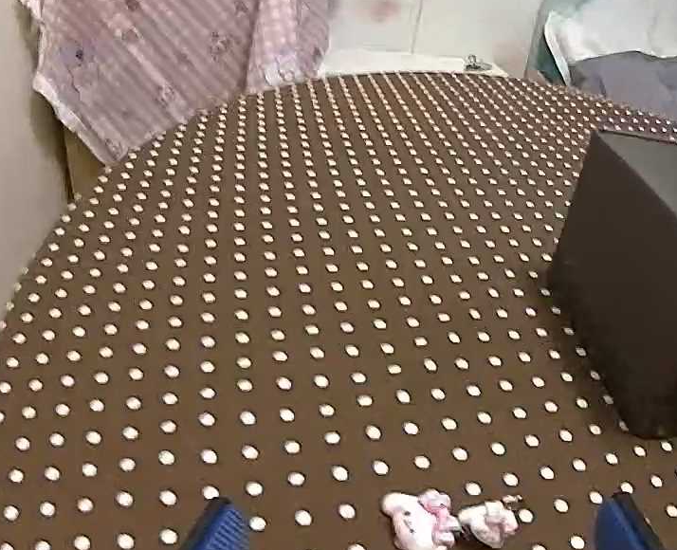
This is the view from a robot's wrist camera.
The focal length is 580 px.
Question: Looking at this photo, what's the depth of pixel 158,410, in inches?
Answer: About 6 inches

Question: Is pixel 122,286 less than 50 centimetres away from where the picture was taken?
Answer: Yep

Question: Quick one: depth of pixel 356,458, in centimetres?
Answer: About 16 centimetres

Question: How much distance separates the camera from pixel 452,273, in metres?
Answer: About 0.23 metres

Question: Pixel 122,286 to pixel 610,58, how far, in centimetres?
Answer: About 160 centimetres

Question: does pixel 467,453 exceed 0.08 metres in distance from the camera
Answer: Yep

